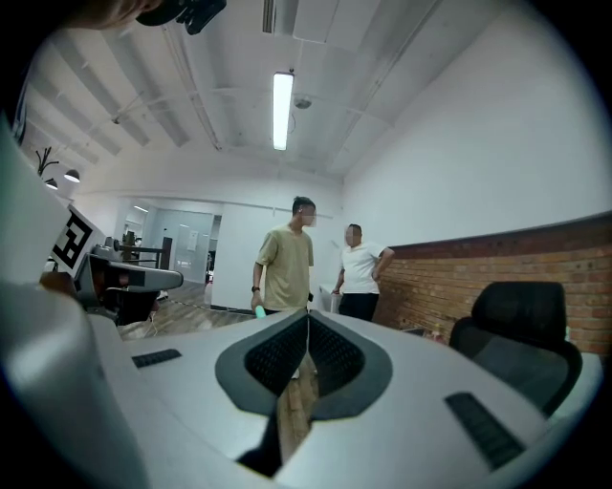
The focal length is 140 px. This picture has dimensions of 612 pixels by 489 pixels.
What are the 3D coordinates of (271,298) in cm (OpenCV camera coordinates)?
(-29.2, 43.9, 106.8)

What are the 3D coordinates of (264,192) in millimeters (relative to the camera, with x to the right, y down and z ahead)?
(-850, -961, 2644)

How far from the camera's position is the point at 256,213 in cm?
260.0

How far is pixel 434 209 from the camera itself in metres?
0.967

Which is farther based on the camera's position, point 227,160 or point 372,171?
point 227,160

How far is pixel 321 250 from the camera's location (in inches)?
108.43

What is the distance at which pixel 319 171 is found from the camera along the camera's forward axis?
111.58 inches

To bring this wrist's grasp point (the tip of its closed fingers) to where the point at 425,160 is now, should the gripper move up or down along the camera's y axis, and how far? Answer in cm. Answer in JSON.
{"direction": "up", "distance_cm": 81.2}

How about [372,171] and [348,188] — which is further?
[348,188]

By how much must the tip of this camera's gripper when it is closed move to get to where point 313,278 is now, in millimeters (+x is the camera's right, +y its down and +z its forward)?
(94, 630, 2573)

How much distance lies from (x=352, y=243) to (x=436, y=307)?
1021 millimetres

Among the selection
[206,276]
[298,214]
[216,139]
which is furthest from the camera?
[206,276]

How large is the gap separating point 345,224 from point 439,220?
5.918 ft

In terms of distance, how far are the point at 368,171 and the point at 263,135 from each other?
1.939m

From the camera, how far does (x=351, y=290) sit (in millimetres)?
1407

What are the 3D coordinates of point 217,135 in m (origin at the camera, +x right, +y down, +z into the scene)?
(-1.746, -2.059, 2.131)

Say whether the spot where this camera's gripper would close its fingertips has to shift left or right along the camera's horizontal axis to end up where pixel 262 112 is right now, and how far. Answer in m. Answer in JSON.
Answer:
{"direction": "left", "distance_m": 0.698}

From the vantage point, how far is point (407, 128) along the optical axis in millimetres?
1174

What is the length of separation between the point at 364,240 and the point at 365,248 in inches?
24.95

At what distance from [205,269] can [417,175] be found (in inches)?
203.03

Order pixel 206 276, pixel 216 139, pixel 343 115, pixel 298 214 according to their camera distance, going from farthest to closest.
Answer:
1. pixel 206 276
2. pixel 216 139
3. pixel 343 115
4. pixel 298 214

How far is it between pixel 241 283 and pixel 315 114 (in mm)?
2997

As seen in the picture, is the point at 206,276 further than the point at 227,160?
Yes

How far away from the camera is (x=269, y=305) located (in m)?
1.054

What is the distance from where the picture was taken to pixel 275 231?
1130 mm

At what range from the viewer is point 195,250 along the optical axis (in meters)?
3.762

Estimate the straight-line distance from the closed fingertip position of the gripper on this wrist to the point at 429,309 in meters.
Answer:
1.498
